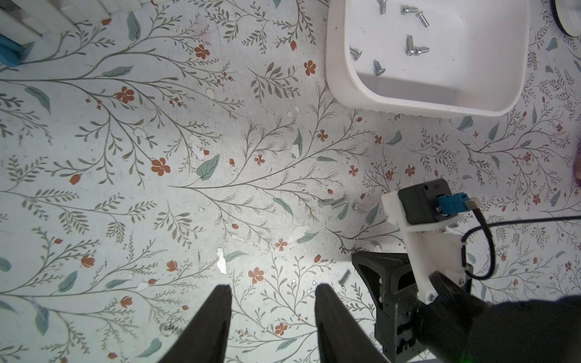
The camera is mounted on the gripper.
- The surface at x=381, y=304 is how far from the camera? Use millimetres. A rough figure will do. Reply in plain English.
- About 198 millimeters.
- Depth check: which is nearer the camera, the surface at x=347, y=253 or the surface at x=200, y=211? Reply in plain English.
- The surface at x=200, y=211 is in front.
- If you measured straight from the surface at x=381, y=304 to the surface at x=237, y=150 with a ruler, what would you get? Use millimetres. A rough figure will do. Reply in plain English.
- Straight line: 212 millimeters.
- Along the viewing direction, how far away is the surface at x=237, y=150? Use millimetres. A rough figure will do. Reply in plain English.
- The depth is 237 millimeters.
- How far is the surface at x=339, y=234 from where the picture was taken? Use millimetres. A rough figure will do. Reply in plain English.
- It's about 271 millimeters away.
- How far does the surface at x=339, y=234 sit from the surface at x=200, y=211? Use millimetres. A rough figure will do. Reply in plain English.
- About 178 millimeters apart.
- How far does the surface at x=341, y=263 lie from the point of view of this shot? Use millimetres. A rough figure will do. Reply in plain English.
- About 273 millimeters from the camera.
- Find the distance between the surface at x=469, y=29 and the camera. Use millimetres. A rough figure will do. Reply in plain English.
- I'd estimate 289 millimeters.
